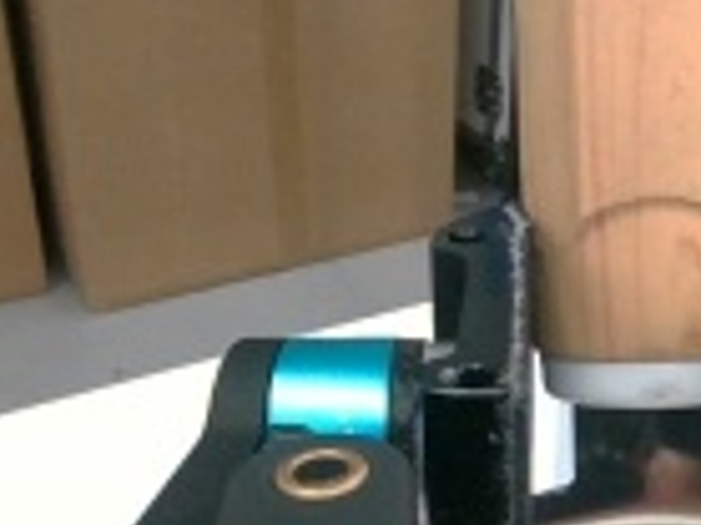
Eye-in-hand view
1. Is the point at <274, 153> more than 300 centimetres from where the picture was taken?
Nope
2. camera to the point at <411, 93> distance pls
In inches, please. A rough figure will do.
~83 inches
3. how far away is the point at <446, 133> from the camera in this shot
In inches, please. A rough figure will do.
~85 inches
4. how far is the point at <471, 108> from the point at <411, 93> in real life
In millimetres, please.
~296 millimetres
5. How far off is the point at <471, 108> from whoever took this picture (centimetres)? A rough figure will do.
~236 centimetres
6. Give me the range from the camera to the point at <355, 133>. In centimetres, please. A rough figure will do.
~209 centimetres
